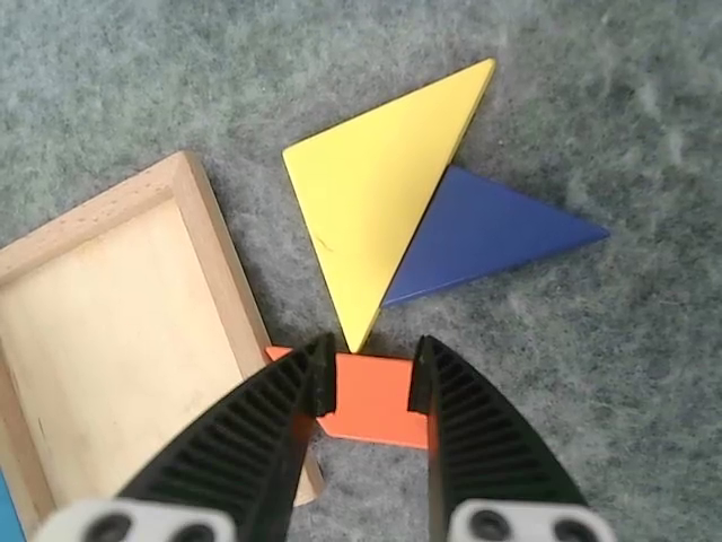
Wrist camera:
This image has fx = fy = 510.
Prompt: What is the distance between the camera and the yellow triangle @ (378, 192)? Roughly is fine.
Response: 156 mm

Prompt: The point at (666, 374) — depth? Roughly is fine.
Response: 143 mm

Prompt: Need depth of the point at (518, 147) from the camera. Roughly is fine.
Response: 152 mm

